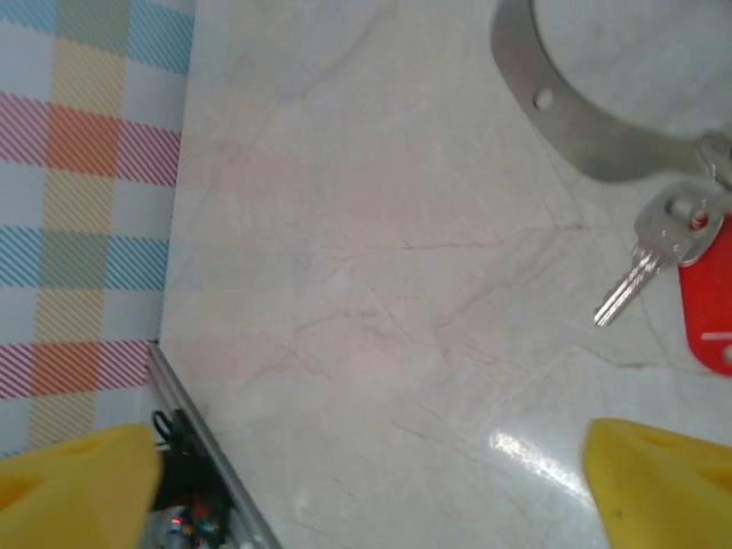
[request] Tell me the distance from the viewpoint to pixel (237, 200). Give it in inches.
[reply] Around 18.2 inches
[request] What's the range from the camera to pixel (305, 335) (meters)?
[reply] Around 0.335 meters
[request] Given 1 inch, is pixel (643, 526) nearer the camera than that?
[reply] Nope
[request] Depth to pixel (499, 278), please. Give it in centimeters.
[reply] Around 20.1 centimeters
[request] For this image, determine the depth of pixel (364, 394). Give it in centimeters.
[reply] Around 27.5 centimeters
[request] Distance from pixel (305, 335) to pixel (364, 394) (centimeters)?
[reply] Around 7.9 centimeters
